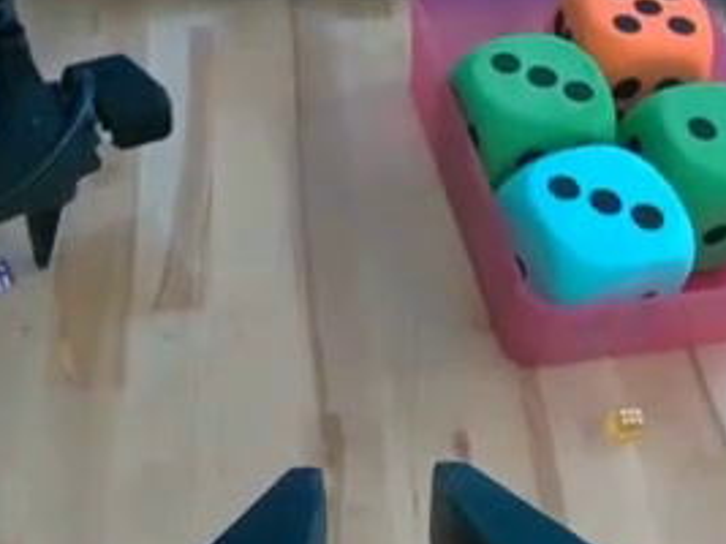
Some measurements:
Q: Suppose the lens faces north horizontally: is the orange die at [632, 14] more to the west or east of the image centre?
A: east
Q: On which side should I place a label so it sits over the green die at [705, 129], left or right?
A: right
